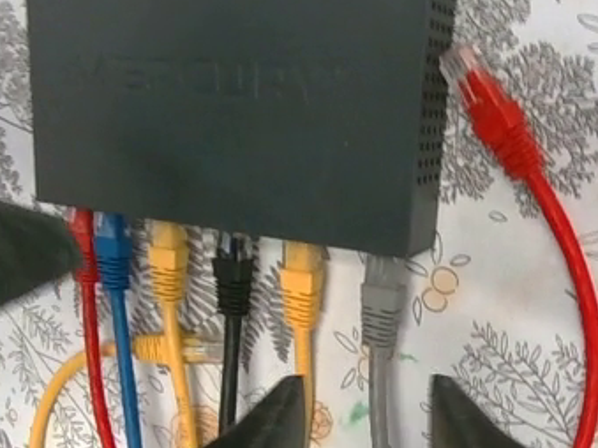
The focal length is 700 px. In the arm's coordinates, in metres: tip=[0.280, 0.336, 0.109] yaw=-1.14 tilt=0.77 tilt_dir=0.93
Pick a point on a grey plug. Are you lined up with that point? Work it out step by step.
Grey plug: pixel (385, 298)
Going straight down, the gripper lands at: (487, 308)
Offset right in the picture ≈ -0.029 m
Offset up in the picture ≈ 0.004 m
Picture right, in the arm's axes = (cos(yaw), sin(yaw)) = (cos(-1.14), sin(-1.14)) = (0.418, -0.909)
Picture up, in the arm's axes = (-sin(yaw), cos(yaw)) = (0.909, 0.418)
Move = offset right × picture right + offset up × picture up = -0.029 × (0.418, -0.909) + 0.004 × (0.909, 0.418) = (-0.008, 0.028) m
Target = tip + move = (0.280, 0.336) + (-0.008, 0.028) = (0.272, 0.364) m
Distance to move = √((-0.008)² + 0.028²) = 0.029 m
Lined up (within 0.02 m)? 0.029 ≥ 0.02, so no
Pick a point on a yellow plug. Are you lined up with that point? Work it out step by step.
Yellow plug: pixel (170, 260)
Going straight down, the gripper lands at: (487, 308)
Offset right in the picture ≈ -0.118 m
Offset up in the picture ≈ 0.011 m
Picture right, in the arm's axes = (cos(yaw), sin(yaw)) = (cos(-1.14), sin(-1.14)) = (0.418, -0.909)
Picture up, in the arm's axes = (-sin(yaw), cos(yaw)) = (0.909, 0.418)
Move = offset right × picture right + offset up × picture up = -0.118 × (0.418, -0.909) + 0.011 × (0.909, 0.418) = (-0.039, 0.112) m
Target = tip + move = (0.280, 0.336) + (-0.039, 0.112) = (0.241, 0.448) m
Distance to move = √((-0.039)² + 0.112²) = 0.119 m
Lined up (within 0.02 m)? 0.119 ≥ 0.02, so no
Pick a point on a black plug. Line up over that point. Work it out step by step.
Black plug: pixel (233, 276)
Going straight down, the gripper lands at: (487, 308)
Offset right in the picture ≈ -0.089 m
Offset up in the picture ≈ 0.007 m
Picture right, in the arm's axes = (cos(yaw), sin(yaw)) = (cos(-1.14), sin(-1.14)) = (0.418, -0.909)
Picture up, in the arm's axes = (-sin(yaw), cos(yaw)) = (0.909, 0.418)
Move = offset right × picture right + offset up × picture up = -0.089 × (0.418, -0.909) + 0.007 × (0.909, 0.418) = (-0.031, 0.084) m
Target = tip + move = (0.280, 0.336) + (-0.031, 0.084) = (0.249, 0.420) m
Distance to move = √((-0.031)² + 0.084²) = 0.090 m
Lined up before moving (within 0.02 m)? 0.090 ≥ 0.02, so no
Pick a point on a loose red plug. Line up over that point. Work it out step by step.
Loose red plug: pixel (487, 104)
Going straight down, the gripper lands at: (487, 308)
Offset right in the picture ≈ 0.003 m
Offset up in the picture ≈ 0.065 m
Picture right, in the arm's axes = (cos(yaw), sin(yaw)) = (cos(-1.14), sin(-1.14)) = (0.418, -0.909)
Picture up, in the arm's axes = (-sin(yaw), cos(yaw)) = (0.909, 0.418)
Move = offset right × picture right + offset up × picture up = 0.003 × (0.418, -0.909) + 0.065 × (0.909, 0.418) = (0.060, 0.024) m
Target = tip + move = (0.280, 0.336) + (0.060, 0.024) = (0.340, 0.360) m
Distance to move = √(0.060² + 0.024²) = 0.065 m
Lined up before moving (within 0.02 m)? 0.065 ≥ 0.02, so no
